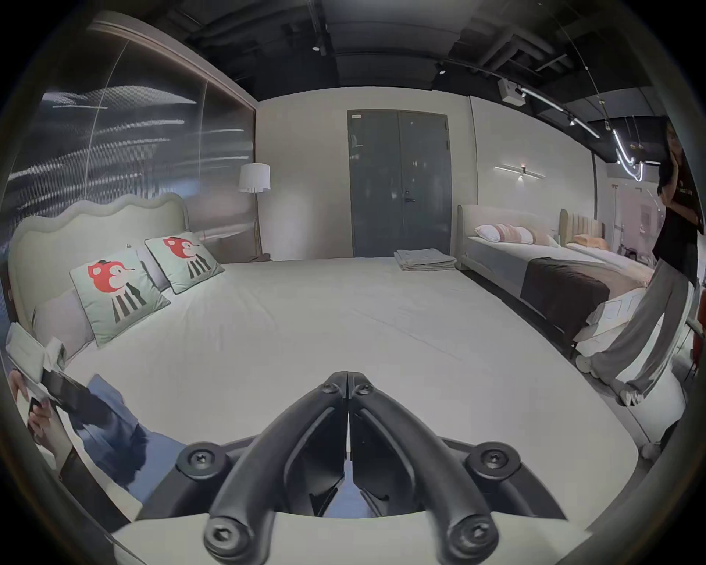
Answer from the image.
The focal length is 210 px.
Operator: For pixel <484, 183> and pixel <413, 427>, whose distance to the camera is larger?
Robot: Pixel <484, 183>
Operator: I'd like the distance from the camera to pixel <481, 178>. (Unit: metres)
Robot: Roughly 2.47 metres
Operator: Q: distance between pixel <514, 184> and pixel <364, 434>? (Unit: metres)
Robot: Roughly 3.84 metres
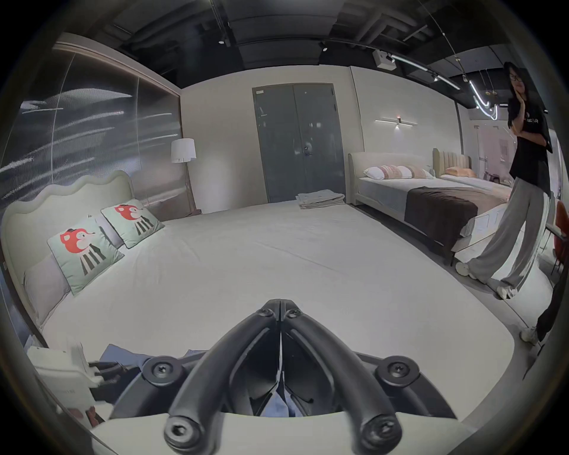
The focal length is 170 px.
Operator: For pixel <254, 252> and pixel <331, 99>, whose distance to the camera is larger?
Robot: Pixel <331, 99>
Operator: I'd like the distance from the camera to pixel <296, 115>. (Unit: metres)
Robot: Roughly 2.46 metres
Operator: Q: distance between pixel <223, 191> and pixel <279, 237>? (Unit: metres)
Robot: Roughly 2.48 metres
